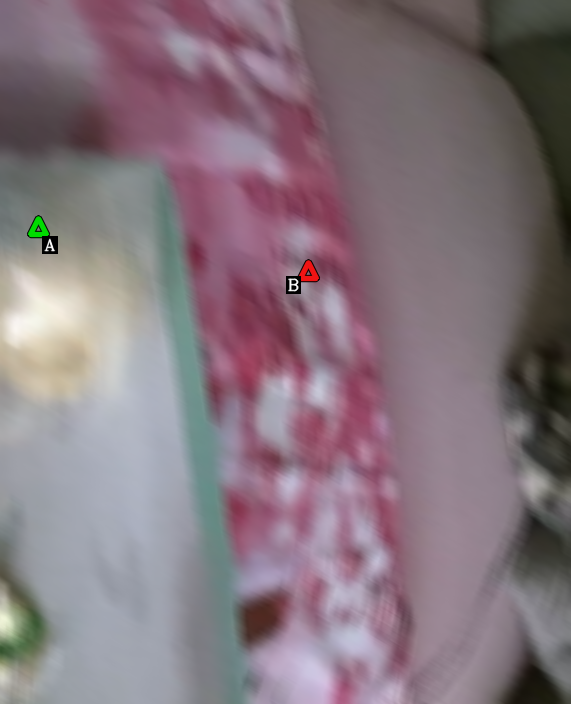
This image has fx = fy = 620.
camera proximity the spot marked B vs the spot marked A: the spot marked A
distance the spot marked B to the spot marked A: 184 mm
